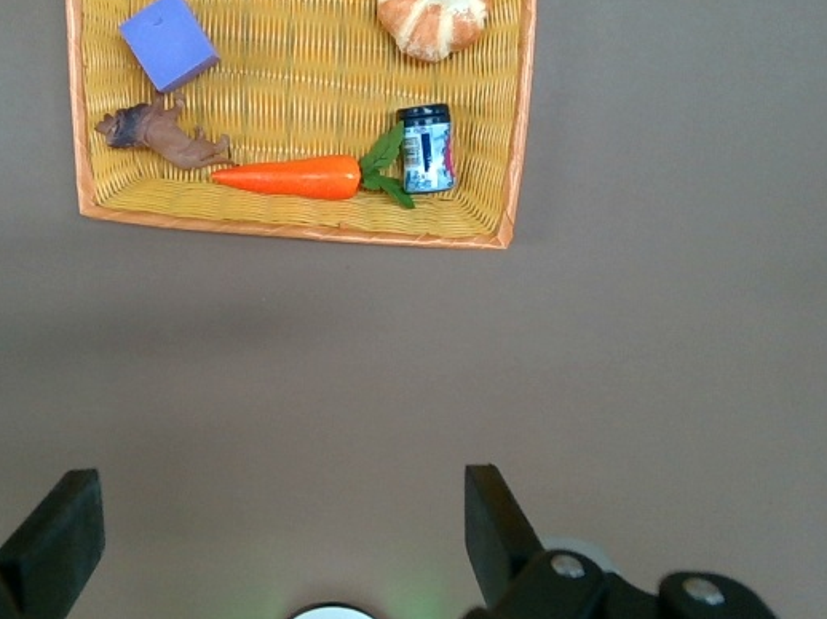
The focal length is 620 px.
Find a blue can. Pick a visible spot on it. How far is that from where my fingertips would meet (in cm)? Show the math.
Where the fingertips would meet: at (285, 476), depth ≈ 16.4 cm
Blue can: at (427, 122), depth ≈ 55.6 cm
Ahead = object depth − fingertip depth = 55.6 − 16.4 = 39.2 cm
Right of the fingertips ≈ 10.2 cm
Down from the fingertips ≈ -17.6 cm
Distance = √(ahead² + right² + down²) = √(39.2² + 10.2² + (-17.6)²) = 44.2 cm
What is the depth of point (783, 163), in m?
0.603
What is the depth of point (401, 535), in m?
0.685
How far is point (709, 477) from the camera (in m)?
0.669
